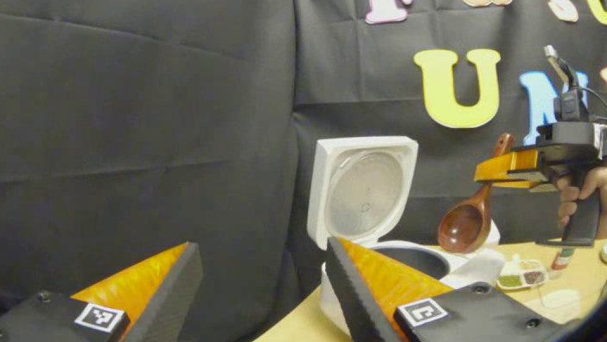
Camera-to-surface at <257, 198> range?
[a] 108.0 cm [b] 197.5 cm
a
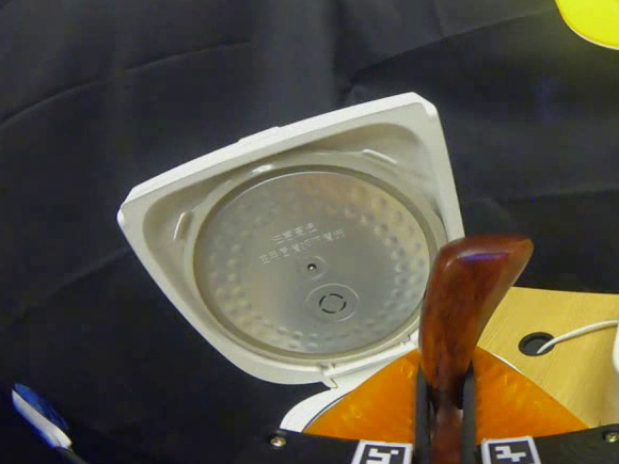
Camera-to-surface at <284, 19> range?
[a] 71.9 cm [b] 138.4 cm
a
